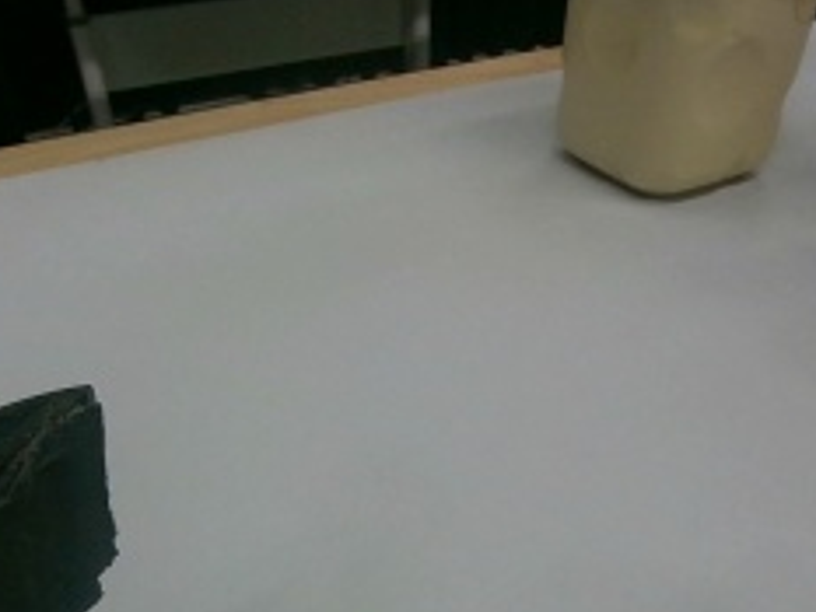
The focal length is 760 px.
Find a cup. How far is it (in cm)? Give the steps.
Position in the image: (688, 64)
Endpoints: (562, 85), (789, 85)
Apparent size = 789 - 562 = 227 px
True size ≈ 9.7 cm
Distance from the camera = focal length · true size / apparent size = 760 · 9.7 / 227 = 32.5 cm
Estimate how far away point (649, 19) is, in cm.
29.9
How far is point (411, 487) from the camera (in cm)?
20.8
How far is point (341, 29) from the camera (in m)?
1.705
